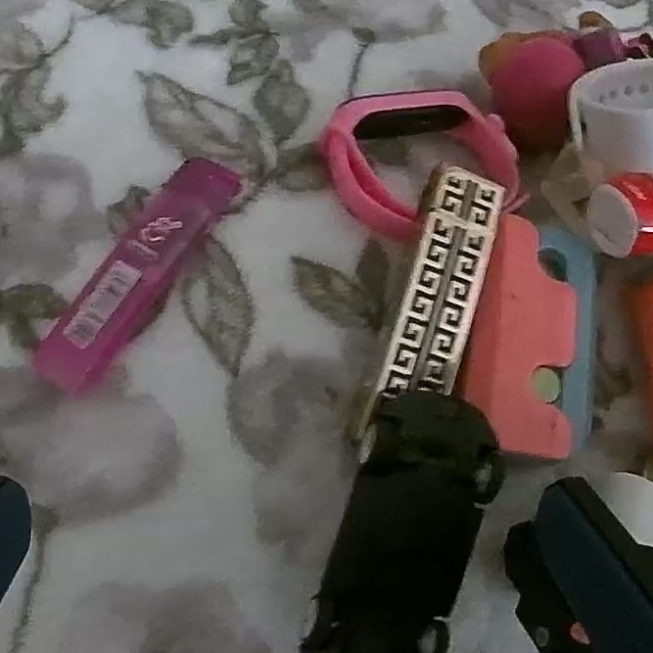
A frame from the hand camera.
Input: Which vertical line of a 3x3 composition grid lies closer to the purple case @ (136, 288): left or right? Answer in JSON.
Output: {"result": "left"}
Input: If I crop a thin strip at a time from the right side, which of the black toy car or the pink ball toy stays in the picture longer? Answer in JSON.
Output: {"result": "the black toy car"}
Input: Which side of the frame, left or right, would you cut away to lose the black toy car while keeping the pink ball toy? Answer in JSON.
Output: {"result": "left"}
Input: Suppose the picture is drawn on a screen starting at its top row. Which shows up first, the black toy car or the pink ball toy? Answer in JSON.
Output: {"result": "the pink ball toy"}
